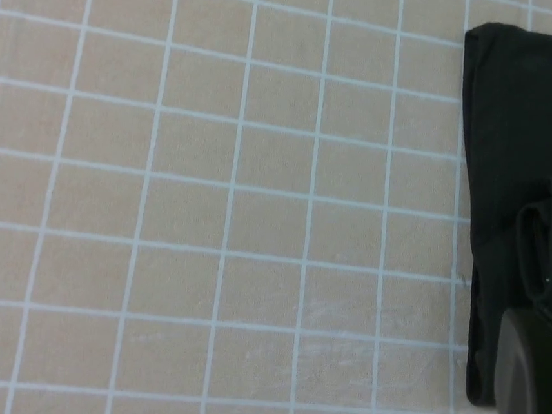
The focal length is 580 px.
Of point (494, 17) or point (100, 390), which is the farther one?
point (494, 17)

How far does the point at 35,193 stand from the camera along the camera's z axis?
1.128 ft

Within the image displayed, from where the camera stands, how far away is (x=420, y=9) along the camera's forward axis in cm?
39.3

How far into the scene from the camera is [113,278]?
339 millimetres

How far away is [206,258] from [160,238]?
0.03 meters

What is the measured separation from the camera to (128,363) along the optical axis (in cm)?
33.0

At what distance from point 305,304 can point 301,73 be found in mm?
147

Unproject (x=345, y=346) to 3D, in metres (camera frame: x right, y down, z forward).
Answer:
(0.041, 0.083, 0.344)

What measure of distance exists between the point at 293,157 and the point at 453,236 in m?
0.12

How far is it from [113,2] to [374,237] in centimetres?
21.6

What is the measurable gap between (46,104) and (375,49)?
206 millimetres

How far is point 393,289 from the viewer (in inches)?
13.94

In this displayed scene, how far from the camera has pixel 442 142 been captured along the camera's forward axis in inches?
14.83

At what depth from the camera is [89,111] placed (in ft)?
1.17

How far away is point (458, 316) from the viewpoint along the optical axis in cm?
35.5

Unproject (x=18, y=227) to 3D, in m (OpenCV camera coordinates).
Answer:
(-0.142, 0.011, 0.339)

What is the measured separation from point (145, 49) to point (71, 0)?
52mm

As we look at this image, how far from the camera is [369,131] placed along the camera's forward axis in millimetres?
373

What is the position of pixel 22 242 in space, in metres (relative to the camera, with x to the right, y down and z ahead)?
(-0.139, 0.020, 0.338)
